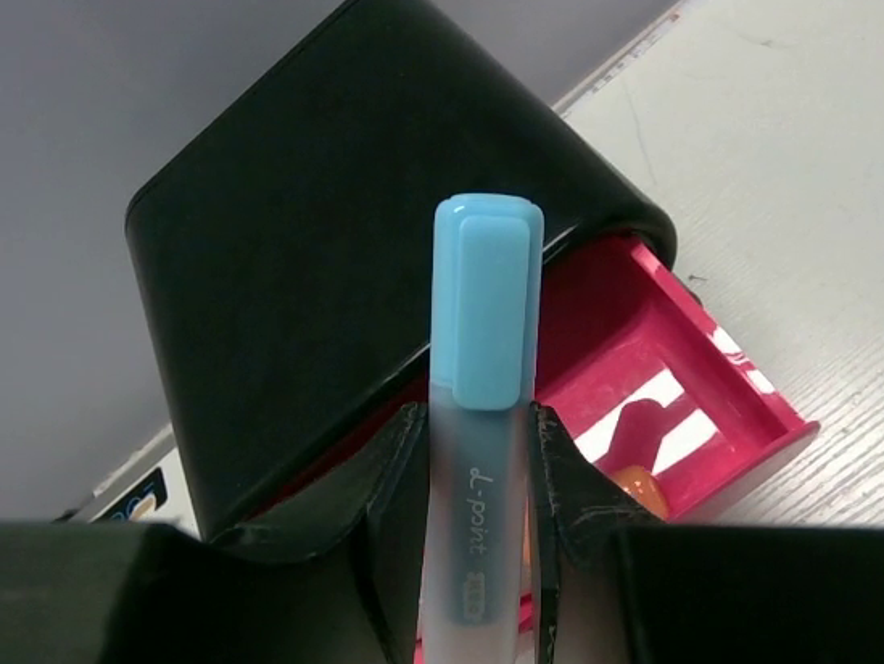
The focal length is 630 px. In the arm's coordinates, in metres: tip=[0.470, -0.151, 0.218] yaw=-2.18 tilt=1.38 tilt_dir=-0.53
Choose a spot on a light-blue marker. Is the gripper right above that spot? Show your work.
Light-blue marker: at (483, 327)
Going straight down, the gripper lands at: (480, 420)
Gap right in the picture ≈ 0.014 m
Gap up in the picture ≈ 0.008 m
Picture right, in the arm's axes = (cos(yaw), sin(yaw)) = (cos(-2.18), sin(-2.18)) = (-0.572, -0.820)
Picture up, in the arm's axes = (-sin(yaw), cos(yaw)) = (0.820, -0.572)
Move = gap right × picture right + gap up × picture up = 0.014 × (-0.572, -0.820) + 0.008 × (0.820, -0.572) = (-0.001, -0.016) m
New position = tip + move = (0.470, -0.151) + (-0.001, -0.016) = (0.469, -0.167) m
Distance to move = √((-0.001)² + (-0.016)²) = 0.016 m
Lined up (within 0.02 m)? 0.016 < 0.02, so yes
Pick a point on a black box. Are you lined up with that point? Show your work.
Black box: at (306, 263)
Going straight down, the gripper lands at: (480, 420)
Gap right in the picture ≈ -0.080 m
Gap up in the picture ≈ 0.078 m
Picture right, in the arm's axes = (cos(yaw), sin(yaw)) = (cos(-2.18), sin(-2.18)) = (-0.572, -0.820)
Picture up, in the arm's axes = (-sin(yaw), cos(yaw)) = (0.820, -0.572)
Move = gap right × picture right + gap up × picture up = -0.080 × (-0.572, -0.820) + 0.078 × (0.820, -0.572) = (0.110, 0.021) m
New position = tip + move = (0.470, -0.151) + (0.110, 0.021) = (0.580, -0.130) m
Distance to move = √(0.110² + 0.021²) = 0.112 m
Lined up (within 0.02 m)? 0.112 ≥ 0.02, so no
